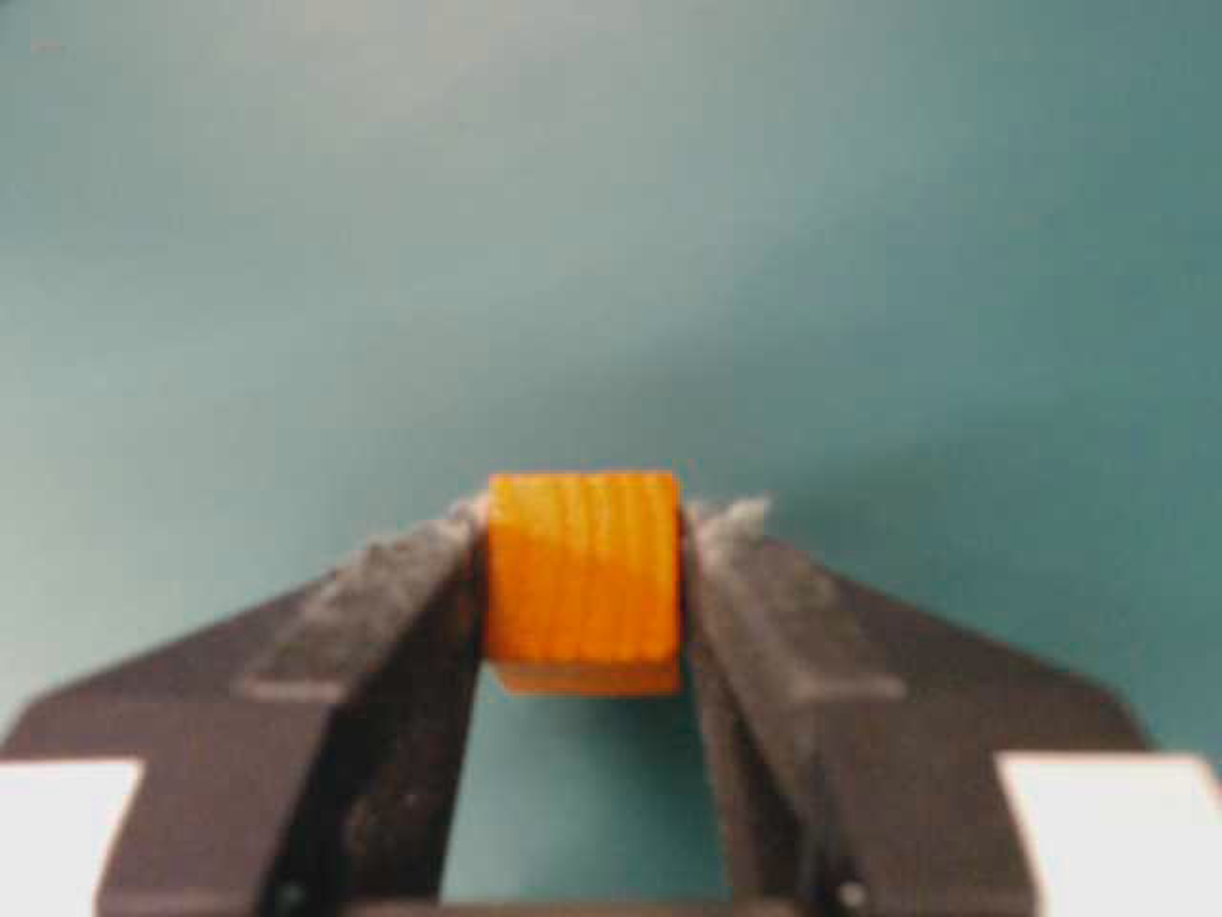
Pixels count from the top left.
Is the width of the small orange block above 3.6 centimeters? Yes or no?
No.
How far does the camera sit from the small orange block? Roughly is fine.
14 centimeters.
